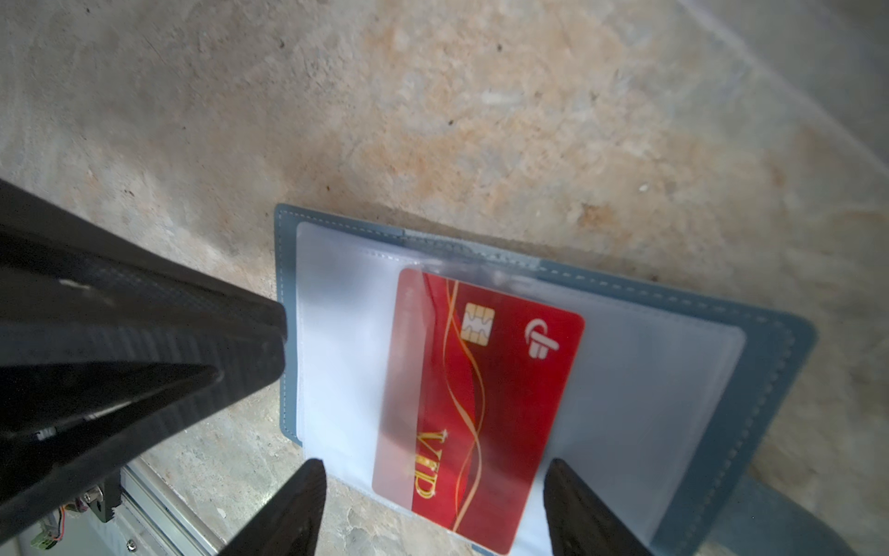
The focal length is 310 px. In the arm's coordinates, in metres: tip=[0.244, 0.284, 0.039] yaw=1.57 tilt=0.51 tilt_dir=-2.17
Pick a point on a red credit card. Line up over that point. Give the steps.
Red credit card: pixel (492, 344)
Spot straight below the gripper: (443, 449)
Gap right in the picture ~ 0.016 m
Gap up in the picture ~ 0.038 m
Picture right, in the arm's axes = (cos(yaw), sin(yaw)) = (cos(1.57), sin(1.57)) = (0.001, 1.000)
Picture up, in the arm's axes = (-sin(yaw), cos(yaw)) = (-1.000, 0.001)
Move = gap right * picture right + gap up * picture up = 0.016 * (0.001, 1.000) + 0.038 * (-1.000, 0.001) = (-0.038, 0.016) m
New position = tip + move = (0.244, 0.284) + (-0.038, 0.016) = (0.206, 0.300) m
Length of the move = sqrt((-0.038)**2 + 0.016**2) = 0.041 m
Already lined up (within 0.02 m)? 0.041 >= 0.02, so no
